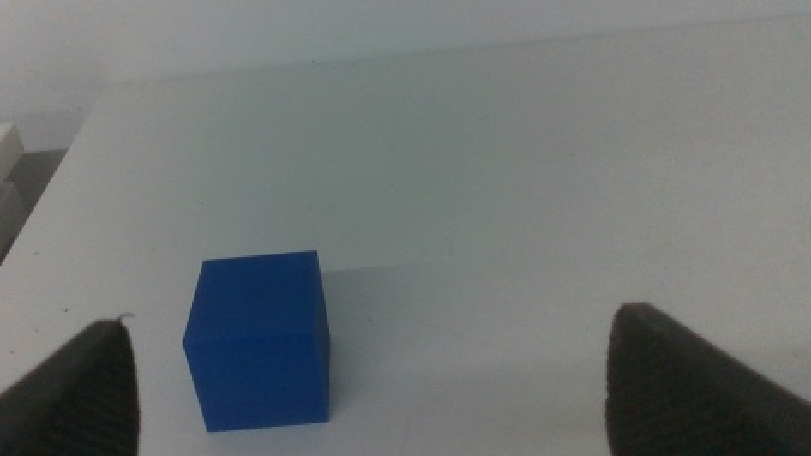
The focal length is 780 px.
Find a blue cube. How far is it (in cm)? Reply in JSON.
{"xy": [256, 342], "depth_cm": 28.8}
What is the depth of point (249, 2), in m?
0.60
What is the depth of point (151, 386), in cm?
34.2
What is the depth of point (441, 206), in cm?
43.9
